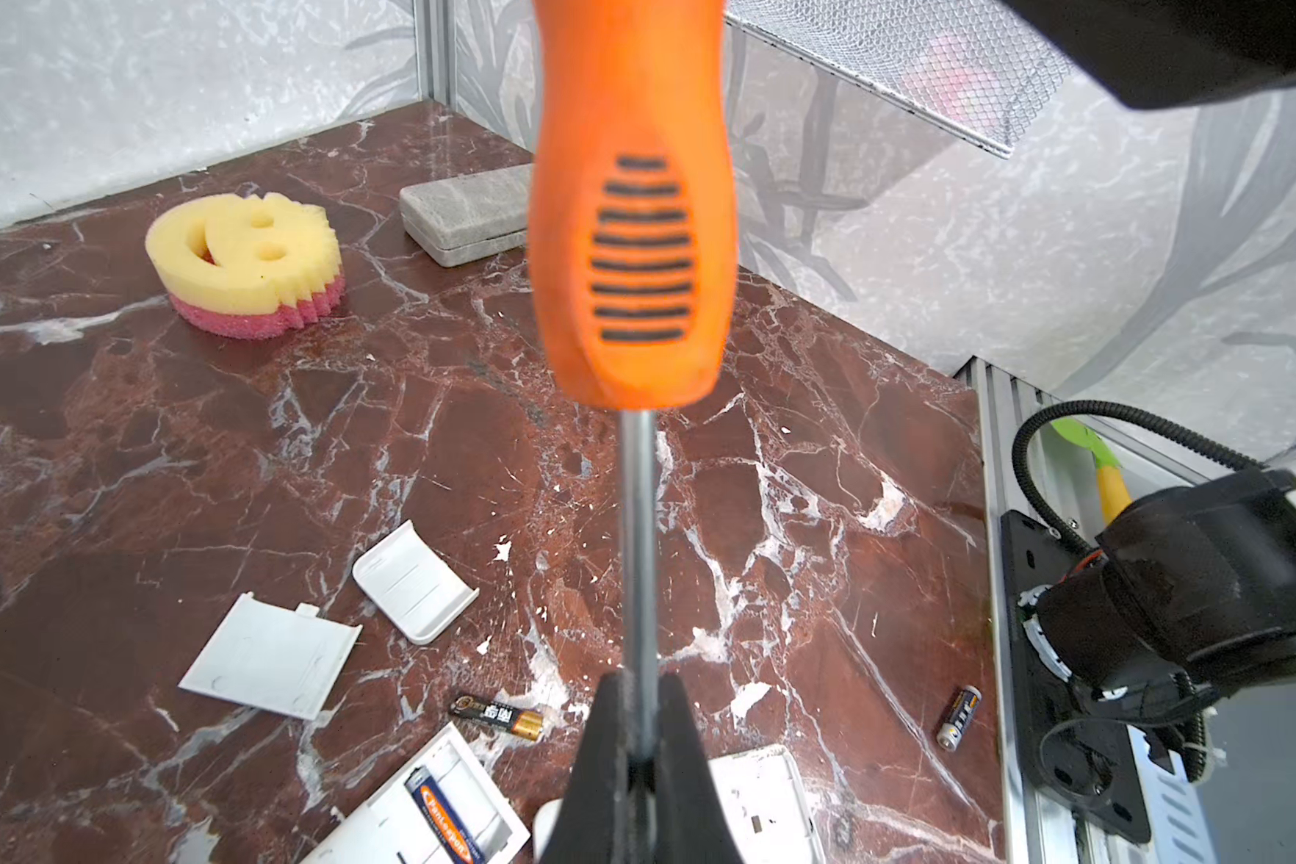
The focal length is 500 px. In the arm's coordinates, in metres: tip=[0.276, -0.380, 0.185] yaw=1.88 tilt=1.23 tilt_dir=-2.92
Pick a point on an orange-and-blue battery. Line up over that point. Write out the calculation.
Orange-and-blue battery: at (423, 792)
Where the gripper would land: (548, 827)
Error right in the picture ≈ -0.053 m
Error up in the picture ≈ 0.009 m
Picture right, in the arm's axes = (cos(yaw), sin(yaw)) = (cos(1.88), sin(1.88)) = (-0.304, 0.953)
Picture up, in the arm's axes = (-sin(yaw), cos(yaw)) = (-0.953, -0.304)
Move = error right × picture right + error up × picture up = -0.053 × (-0.304, 0.953) + 0.009 × (-0.953, -0.304) = (0.008, -0.053) m
Target = tip + move = (0.276, -0.380) + (0.008, -0.053) = (0.284, -0.433) m
Distance to move = √(0.008² + (-0.053)²) = 0.054 m
Lined up already (within 0.02 m)? 0.054 ≥ 0.02, so no
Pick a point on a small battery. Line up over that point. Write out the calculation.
Small battery: at (967, 700)
Where the gripper would land: (548, 827)
Error right in the picture ≈ 0.245 m
Error up in the picture ≈ 0.060 m
Picture right, in the arm's axes = (cos(yaw), sin(yaw)) = (cos(1.88), sin(1.88)) = (-0.304, 0.953)
Picture up, in the arm's axes = (-sin(yaw), cos(yaw)) = (-0.953, -0.304)
Move = error right × picture right + error up × picture up = 0.245 × (-0.304, 0.953) + 0.060 × (-0.953, -0.304) = (-0.132, 0.215) m
Target = tip + move = (0.276, -0.380) + (-0.132, 0.215) = (0.144, -0.165) m
Distance to move = √((-0.132)² + 0.215²) = 0.252 m
Lined up already (within 0.02 m)? 0.252 ≥ 0.02, so no
